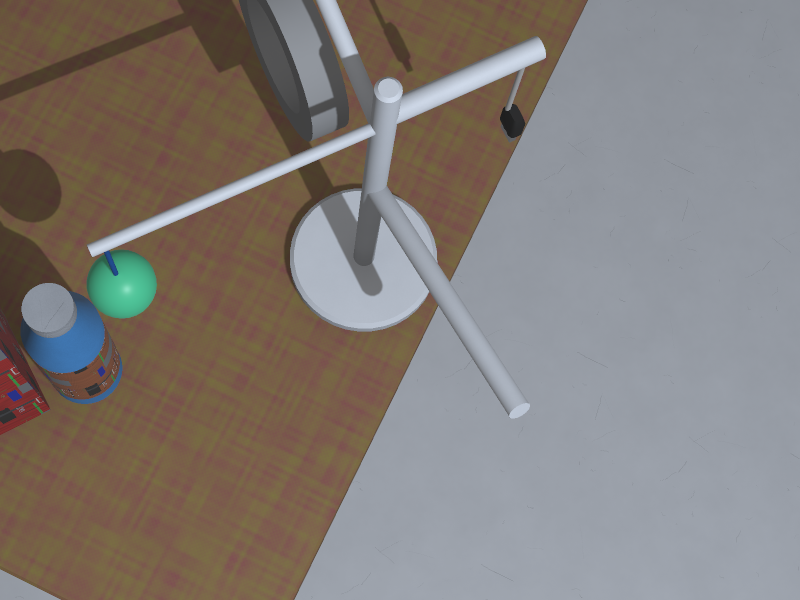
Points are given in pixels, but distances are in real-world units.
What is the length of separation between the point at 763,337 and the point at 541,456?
346mm

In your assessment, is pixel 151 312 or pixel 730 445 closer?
pixel 151 312

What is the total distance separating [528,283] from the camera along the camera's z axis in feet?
6.050

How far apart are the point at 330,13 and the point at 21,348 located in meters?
0.357

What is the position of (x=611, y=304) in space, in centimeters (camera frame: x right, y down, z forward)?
(28.3, 0.6, 184.4)

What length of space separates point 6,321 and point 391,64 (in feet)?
1.107

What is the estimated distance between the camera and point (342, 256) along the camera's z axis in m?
0.974

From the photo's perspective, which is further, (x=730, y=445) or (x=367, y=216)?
(x=730, y=445)

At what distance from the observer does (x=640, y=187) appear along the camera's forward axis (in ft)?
6.217

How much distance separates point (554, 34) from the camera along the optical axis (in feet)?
3.449

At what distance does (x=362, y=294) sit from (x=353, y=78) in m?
0.242

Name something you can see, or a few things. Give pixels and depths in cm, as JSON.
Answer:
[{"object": "plug", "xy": [512, 122], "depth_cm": 83.0}]

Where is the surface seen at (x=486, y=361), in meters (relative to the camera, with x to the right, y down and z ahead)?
(0.048, 0.034, 0.761)

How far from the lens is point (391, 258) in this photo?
0.976 meters

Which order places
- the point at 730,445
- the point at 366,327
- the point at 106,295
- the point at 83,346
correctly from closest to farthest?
the point at 106,295 < the point at 83,346 < the point at 366,327 < the point at 730,445

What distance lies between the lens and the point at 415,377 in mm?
1797

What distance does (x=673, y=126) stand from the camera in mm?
1924

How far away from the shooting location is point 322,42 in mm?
782
